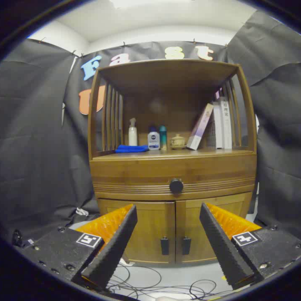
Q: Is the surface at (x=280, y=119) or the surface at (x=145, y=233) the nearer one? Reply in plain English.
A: Going with the surface at (x=145, y=233).
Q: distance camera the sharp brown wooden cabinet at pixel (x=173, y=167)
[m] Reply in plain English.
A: I'd say 0.377 m.
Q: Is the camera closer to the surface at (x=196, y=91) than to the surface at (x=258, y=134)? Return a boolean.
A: True
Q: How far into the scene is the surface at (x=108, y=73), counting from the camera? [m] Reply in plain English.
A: The surface at (x=108, y=73) sits about 0.460 m away.
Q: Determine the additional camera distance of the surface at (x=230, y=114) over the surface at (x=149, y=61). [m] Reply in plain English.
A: Just about 0.100 m.
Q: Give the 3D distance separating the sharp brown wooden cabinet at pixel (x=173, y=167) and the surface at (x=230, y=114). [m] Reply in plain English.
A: About 0.387 m, straight-line.
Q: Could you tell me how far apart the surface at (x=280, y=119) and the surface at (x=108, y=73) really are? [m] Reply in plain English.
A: Looks like 1.010 m.
